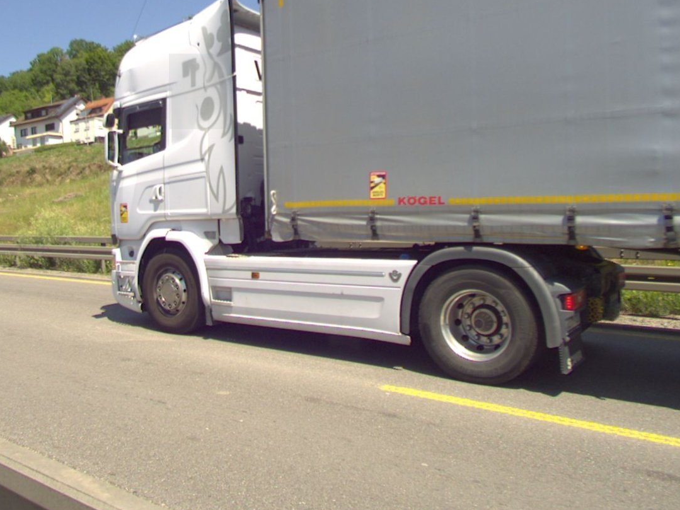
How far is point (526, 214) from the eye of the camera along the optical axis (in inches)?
206

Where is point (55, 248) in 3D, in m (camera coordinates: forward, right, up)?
(15.49, -7.39, 0.14)

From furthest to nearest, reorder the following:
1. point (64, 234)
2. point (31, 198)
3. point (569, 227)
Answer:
point (31, 198) → point (64, 234) → point (569, 227)

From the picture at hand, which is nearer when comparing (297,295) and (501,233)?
(501,233)

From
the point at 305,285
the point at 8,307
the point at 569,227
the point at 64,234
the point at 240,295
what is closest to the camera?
the point at 569,227

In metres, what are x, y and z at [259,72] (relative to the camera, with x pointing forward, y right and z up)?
(6.68, -0.86, 1.92)

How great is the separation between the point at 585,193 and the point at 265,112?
317 centimetres

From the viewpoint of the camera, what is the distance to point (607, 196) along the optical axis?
4948 millimetres

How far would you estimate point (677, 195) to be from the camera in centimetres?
474

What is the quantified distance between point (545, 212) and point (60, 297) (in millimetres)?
8964

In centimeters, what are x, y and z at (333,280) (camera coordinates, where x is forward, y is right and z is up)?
(625, -8, -24)

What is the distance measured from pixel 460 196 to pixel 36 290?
9.72m

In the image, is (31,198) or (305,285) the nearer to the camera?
(305,285)

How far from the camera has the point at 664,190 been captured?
4.78m

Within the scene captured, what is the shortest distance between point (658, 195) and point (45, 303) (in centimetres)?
910

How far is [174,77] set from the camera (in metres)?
7.39

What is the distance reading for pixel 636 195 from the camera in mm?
4870

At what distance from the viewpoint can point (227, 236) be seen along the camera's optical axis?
6871mm

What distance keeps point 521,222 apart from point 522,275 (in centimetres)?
40

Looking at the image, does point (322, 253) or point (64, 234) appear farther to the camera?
point (64, 234)

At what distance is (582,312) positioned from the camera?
17.6 ft

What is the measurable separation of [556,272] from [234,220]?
3.38 metres

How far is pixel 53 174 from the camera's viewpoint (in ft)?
223
